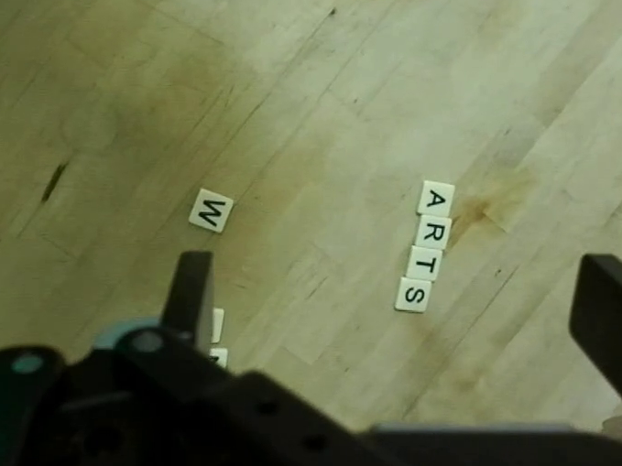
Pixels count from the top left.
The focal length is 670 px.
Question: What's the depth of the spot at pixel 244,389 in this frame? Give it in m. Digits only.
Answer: 0.095

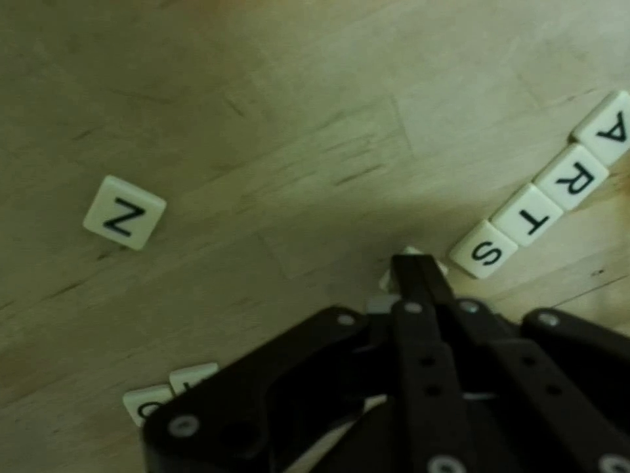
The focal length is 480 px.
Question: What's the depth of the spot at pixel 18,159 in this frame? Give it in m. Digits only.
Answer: 0.136

